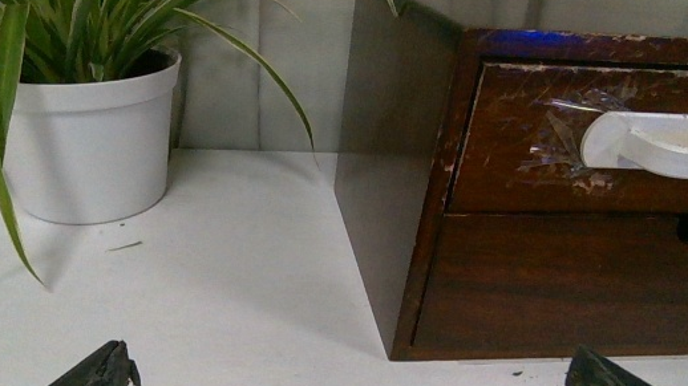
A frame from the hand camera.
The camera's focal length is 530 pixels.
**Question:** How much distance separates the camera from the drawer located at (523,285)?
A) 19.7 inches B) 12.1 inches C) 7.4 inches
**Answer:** B)

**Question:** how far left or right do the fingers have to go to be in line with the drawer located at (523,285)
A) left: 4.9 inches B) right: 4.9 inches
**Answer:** B)

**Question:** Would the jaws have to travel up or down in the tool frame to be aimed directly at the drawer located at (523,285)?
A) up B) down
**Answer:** B)

